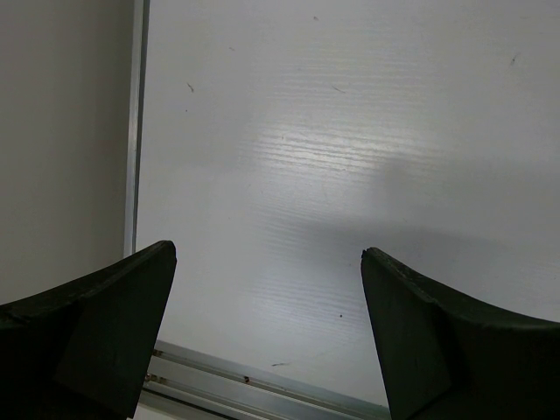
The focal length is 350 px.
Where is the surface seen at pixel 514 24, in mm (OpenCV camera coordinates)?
(155, -124, 224)

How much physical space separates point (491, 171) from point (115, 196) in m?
0.336

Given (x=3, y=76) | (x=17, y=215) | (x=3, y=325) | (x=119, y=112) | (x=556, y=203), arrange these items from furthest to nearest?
(x=119, y=112), (x=17, y=215), (x=3, y=76), (x=556, y=203), (x=3, y=325)

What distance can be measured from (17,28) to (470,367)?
0.340 meters

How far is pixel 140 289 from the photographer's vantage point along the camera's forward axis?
0.379 feet

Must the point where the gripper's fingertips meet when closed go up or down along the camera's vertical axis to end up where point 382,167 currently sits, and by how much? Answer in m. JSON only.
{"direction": "up", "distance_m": 0.051}

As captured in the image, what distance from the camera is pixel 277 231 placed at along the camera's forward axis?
0.290m

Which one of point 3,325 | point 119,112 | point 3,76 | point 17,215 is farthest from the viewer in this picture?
point 119,112

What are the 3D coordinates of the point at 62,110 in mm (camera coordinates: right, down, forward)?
(-187, -88, 292)

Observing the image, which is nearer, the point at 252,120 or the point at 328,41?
the point at 328,41

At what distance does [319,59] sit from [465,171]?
0.447ft

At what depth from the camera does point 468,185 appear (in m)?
0.243

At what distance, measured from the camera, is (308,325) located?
290 millimetres

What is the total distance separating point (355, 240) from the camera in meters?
0.271

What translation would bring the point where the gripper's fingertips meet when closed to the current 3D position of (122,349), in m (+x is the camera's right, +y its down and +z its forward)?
(-0.042, 0.025, -0.047)

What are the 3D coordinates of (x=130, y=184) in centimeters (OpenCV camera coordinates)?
(-14.7, -2.8, 33.7)

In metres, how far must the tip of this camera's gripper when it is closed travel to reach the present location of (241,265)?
0.159

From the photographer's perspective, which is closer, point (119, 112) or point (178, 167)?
point (178, 167)

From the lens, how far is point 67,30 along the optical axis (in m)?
0.285

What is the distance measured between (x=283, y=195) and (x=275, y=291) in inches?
3.28

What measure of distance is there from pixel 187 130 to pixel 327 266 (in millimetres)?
169

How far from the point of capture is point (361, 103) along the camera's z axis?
25.8cm

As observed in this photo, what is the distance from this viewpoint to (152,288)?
0.126 metres

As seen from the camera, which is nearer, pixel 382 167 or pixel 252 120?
pixel 382 167

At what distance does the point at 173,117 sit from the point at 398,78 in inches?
7.53

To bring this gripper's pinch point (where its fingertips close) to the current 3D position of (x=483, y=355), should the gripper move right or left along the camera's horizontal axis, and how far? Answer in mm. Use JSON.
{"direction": "right", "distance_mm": 42}

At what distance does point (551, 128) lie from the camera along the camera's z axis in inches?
8.82
